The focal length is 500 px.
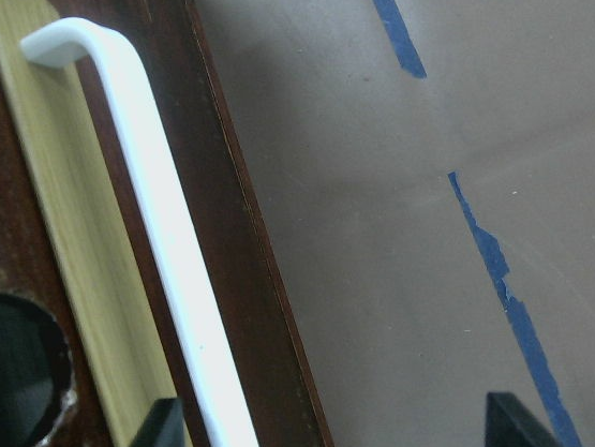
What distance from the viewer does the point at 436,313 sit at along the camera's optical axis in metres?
0.272

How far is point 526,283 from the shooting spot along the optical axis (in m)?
0.255

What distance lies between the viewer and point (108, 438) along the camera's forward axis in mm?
139

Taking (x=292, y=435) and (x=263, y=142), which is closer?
(x=292, y=435)

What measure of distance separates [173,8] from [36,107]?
158mm

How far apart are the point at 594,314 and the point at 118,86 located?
23.8cm

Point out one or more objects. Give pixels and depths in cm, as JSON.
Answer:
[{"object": "white bar handle", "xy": [151, 238], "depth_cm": 13.5}]

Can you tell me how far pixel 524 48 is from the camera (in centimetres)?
24.3

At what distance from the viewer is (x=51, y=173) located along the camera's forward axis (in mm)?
144

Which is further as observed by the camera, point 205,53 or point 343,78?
point 205,53

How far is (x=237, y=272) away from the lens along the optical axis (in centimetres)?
25.8

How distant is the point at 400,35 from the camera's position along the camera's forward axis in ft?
0.861

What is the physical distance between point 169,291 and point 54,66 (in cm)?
8.1

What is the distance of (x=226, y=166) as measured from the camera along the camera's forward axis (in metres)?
0.282

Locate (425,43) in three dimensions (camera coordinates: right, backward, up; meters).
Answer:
(0.066, -0.259, 0.093)

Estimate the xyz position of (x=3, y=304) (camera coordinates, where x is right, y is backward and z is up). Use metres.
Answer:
(-0.079, -0.133, -0.022)

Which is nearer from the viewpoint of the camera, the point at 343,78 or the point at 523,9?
the point at 523,9
